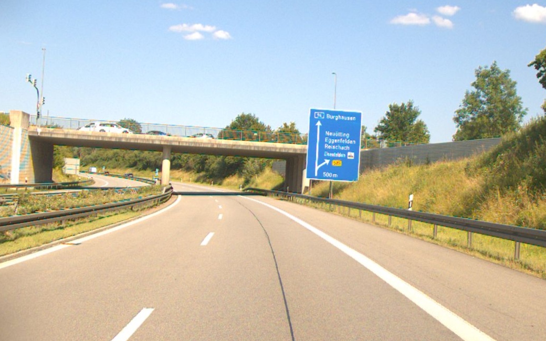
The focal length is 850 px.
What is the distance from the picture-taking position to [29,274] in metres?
14.9

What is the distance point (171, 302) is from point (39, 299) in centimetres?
184

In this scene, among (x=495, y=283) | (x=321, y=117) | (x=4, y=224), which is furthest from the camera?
(x=321, y=117)

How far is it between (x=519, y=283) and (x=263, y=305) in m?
4.70

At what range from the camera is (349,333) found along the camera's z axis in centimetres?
880

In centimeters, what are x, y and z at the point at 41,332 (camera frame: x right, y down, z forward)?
(-246, 164, 902)

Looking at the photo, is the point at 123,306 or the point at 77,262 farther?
the point at 77,262

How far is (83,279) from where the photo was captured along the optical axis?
14.0 m

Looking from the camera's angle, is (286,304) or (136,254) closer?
(286,304)

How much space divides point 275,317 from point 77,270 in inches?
262

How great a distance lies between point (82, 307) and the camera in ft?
35.7

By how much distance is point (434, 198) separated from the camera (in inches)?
1639

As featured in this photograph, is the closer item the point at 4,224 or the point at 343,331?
the point at 343,331

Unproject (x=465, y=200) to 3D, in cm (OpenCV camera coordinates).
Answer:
(853, 126, 3738)

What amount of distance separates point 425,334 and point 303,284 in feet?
15.4

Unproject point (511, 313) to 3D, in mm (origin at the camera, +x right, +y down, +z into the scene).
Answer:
(2898, 1658, 10223)

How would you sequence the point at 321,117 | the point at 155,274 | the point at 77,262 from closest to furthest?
the point at 155,274
the point at 77,262
the point at 321,117

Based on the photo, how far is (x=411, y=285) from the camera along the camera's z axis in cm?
1312

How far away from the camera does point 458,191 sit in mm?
39311

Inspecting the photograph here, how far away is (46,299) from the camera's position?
11.5m

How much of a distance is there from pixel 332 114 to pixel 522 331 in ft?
221

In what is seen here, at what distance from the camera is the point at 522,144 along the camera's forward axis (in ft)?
129

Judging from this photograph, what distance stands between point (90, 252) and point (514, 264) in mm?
9510
